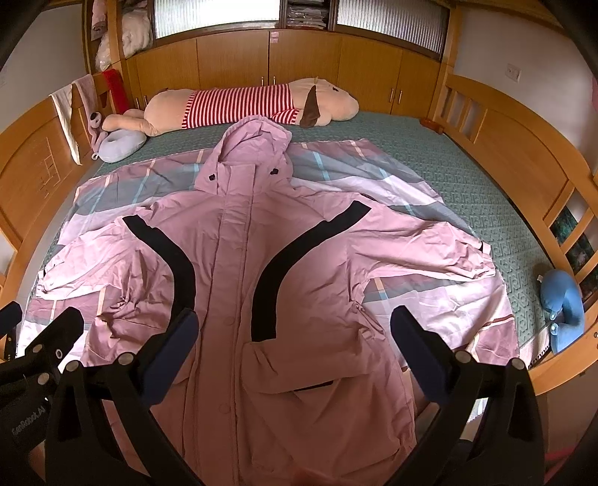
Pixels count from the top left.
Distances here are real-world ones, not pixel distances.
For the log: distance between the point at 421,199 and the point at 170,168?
roughly 86.3 cm

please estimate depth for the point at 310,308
roughly 38.4 cm

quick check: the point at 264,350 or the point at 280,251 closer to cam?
the point at 264,350

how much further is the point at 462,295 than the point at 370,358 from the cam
roughly 13.0 cm

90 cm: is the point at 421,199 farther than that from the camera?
nope

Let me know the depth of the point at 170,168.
roughly 71.1 cm

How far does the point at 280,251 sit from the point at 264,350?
roughly 21.0 cm

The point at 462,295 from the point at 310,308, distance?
roughly 37.1 cm

